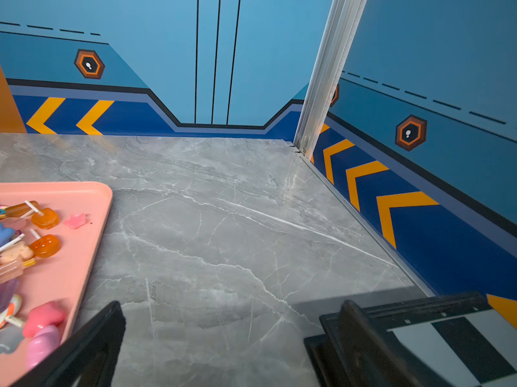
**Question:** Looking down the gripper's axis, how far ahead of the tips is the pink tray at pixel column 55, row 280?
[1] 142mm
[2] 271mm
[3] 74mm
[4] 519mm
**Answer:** 3

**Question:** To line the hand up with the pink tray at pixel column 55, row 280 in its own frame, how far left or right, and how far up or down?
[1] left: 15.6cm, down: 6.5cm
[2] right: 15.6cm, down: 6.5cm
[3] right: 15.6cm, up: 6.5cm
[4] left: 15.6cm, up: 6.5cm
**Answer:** 1

